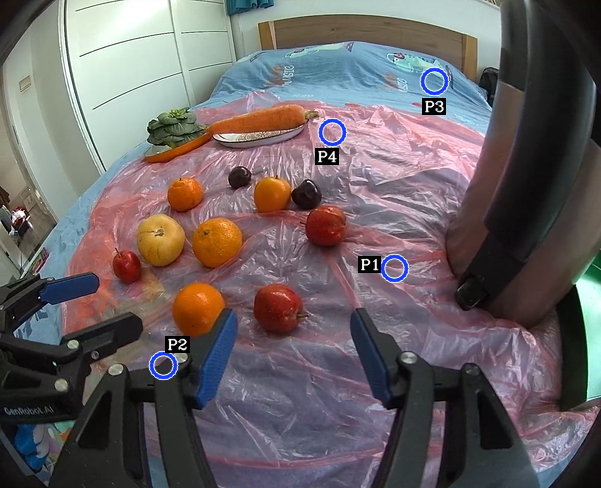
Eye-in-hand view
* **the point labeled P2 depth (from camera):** 0.07 meters.
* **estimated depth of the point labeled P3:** 0.73 meters.
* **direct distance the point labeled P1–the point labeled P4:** 0.27 meters.
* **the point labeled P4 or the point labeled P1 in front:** The point labeled P1.
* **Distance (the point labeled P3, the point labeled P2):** 1.32 meters.
